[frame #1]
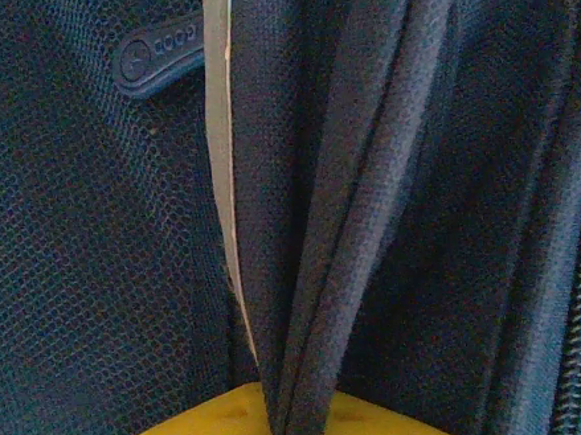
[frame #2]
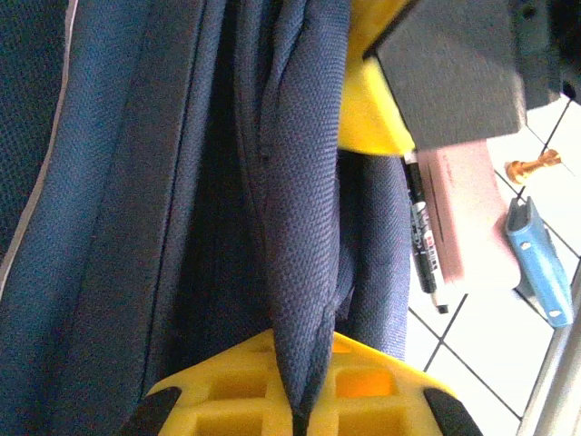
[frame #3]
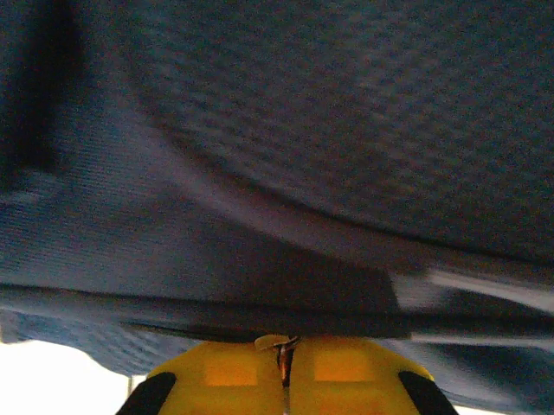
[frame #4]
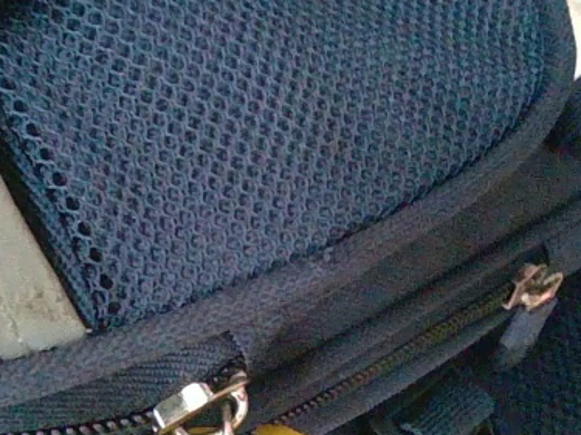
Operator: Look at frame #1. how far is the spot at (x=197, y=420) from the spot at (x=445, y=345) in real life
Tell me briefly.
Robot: roughly 1.6 inches
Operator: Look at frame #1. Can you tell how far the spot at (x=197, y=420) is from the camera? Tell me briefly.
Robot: Close to 3.0 inches.
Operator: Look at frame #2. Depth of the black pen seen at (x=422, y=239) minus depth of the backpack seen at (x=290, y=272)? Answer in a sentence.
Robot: The black pen seen at (x=422, y=239) is 10.0 inches farther back.
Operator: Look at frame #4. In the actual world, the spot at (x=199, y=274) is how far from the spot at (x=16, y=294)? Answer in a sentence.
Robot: The distance is about 0.9 inches.
